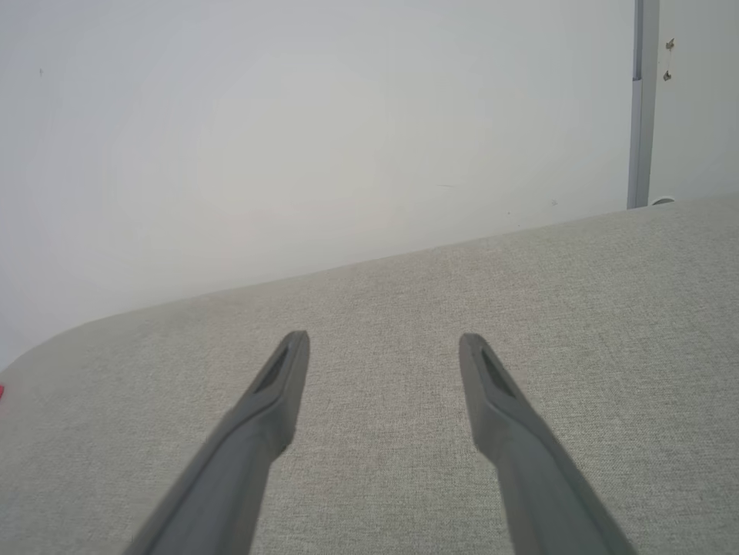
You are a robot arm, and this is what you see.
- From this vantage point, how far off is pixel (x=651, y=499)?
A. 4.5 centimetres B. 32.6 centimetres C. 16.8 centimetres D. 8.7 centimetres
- C. 16.8 centimetres
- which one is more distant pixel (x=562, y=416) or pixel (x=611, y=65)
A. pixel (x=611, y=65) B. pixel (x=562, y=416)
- A. pixel (x=611, y=65)
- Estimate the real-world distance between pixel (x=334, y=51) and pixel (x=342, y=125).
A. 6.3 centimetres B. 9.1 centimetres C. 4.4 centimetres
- B. 9.1 centimetres
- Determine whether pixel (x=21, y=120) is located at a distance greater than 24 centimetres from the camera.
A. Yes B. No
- A. Yes
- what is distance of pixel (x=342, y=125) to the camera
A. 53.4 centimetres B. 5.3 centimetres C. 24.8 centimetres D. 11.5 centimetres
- A. 53.4 centimetres
